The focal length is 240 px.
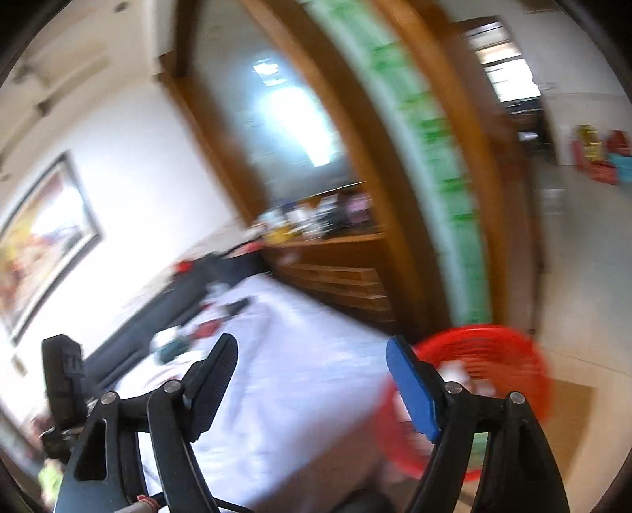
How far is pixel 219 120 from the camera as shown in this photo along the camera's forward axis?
1209 millimetres

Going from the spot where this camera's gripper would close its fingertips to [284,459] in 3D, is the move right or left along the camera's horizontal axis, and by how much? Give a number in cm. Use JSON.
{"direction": "left", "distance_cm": 4.1}

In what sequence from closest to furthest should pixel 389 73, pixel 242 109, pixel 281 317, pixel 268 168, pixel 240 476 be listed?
1. pixel 240 476
2. pixel 389 73
3. pixel 281 317
4. pixel 242 109
5. pixel 268 168

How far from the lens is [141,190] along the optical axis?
1.611m

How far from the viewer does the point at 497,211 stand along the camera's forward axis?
0.925 feet

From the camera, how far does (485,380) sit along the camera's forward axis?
0.260 meters

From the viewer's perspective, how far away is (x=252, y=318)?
741 millimetres

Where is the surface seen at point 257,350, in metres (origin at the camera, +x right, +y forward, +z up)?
(-0.134, 0.574, -0.194)

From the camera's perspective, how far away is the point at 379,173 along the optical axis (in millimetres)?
486

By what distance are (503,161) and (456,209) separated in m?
0.192

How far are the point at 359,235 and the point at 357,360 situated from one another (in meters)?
0.353

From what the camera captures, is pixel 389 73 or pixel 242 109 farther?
pixel 242 109

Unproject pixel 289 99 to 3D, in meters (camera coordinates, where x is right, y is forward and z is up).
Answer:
(-0.075, 0.665, 0.586)

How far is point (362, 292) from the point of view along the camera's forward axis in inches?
31.03

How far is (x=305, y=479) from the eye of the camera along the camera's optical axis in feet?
0.834

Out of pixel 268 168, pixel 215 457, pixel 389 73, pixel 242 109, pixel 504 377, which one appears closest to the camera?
pixel 504 377

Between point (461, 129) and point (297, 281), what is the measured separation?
980 millimetres

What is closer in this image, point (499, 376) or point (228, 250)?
point (499, 376)

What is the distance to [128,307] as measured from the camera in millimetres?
1684

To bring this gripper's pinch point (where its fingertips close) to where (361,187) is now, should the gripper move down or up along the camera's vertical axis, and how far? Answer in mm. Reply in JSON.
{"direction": "up", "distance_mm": 220}

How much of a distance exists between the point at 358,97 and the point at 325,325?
0.527 meters

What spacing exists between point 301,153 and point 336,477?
946 millimetres

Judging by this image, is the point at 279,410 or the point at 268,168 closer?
the point at 279,410

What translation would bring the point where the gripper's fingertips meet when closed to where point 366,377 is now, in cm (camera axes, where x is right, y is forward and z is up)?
(8.5, 22.1, -12.9)

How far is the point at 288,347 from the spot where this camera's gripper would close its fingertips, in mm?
417

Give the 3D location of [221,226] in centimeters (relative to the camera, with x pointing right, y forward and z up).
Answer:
(-79.1, 201.0, 40.7)

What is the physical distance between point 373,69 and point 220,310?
958mm
